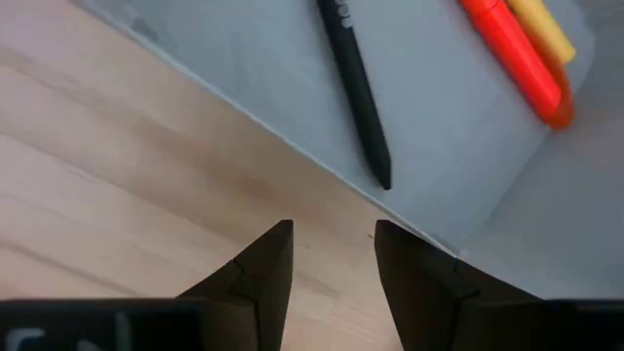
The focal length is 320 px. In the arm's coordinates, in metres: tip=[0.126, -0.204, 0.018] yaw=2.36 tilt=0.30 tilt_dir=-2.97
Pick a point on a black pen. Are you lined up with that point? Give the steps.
Black pen: at (356, 93)
Spot straight below the gripper: (322, 213)
Gap right in the picture ≈ 0.012 m
Gap up in the picture ≈ 0.049 m
Picture right, in the arm's axes = (cos(yaw), sin(yaw)) = (cos(2.36), sin(2.36)) = (-0.710, 0.704)
Picture up, in the arm's axes = (-sin(yaw), cos(yaw)) = (-0.704, -0.710)
Move = gap right × picture right + gap up × picture up = 0.012 × (-0.710, 0.704) + 0.049 × (-0.704, -0.710) = (-0.043, -0.026) m
Goal = tip + move = (0.126, -0.204) + (-0.043, -0.026) = (0.083, -0.230) m
Distance to move = √((-0.043)² + (-0.026)²) = 0.050 m
Lined up (within 0.02 m)? 0.050 ≥ 0.02, so no
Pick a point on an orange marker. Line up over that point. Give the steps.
Orange marker: at (516, 58)
Spot straight below the gripper: (322, 213)
Gap right in the picture ≈ 0.082 m
Gap up in the picture ≈ 0.066 m
Picture right, in the arm's axes = (cos(yaw), sin(yaw)) = (cos(2.36), sin(2.36)) = (-0.710, 0.704)
Picture up, in the arm's axes = (-sin(yaw), cos(yaw)) = (-0.704, -0.710)
Move = gap right × picture right + gap up × picture up = 0.082 × (-0.710, 0.704) + 0.066 × (-0.704, -0.710) = (-0.105, 0.011) m
Goal = tip + move = (0.126, -0.204) + (-0.105, 0.011) = (0.021, -0.193) m
Distance to move = √((-0.105)² + 0.011²) = 0.106 m
Already lined up (within 0.02 m)? 0.106 ≥ 0.02, so no
